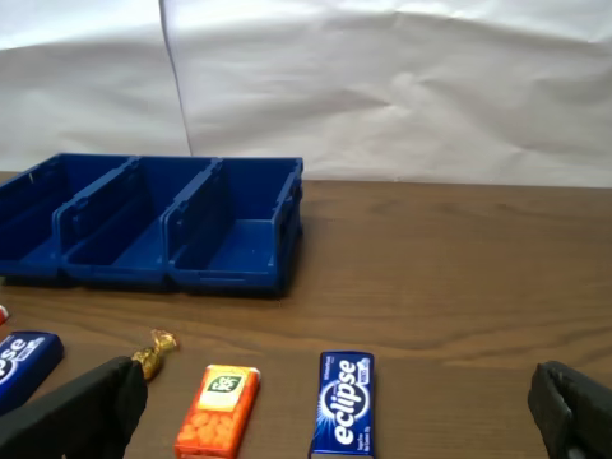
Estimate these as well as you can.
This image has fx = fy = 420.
**What is the depth gap between the gripper fingertips and the blue three-compartment tray located at (101,218), along the approach direction only? Roughly is fine.**
30 cm

**Is the blue box located at (344,425) less than 36 cm from the gripper's fingertips?**
Yep

**Give me the range from the camera to the orange box located at (213,426). Roughly is fine.**
26 cm

**For the orange box located at (213,426), what's the left/right correction for the gripper? Roughly is fine.**
Left by 8 cm

**For the blue three-compartment tray located at (101,218), what's the left/right correction for the gripper? Roughly is fine.**
Left by 25 cm

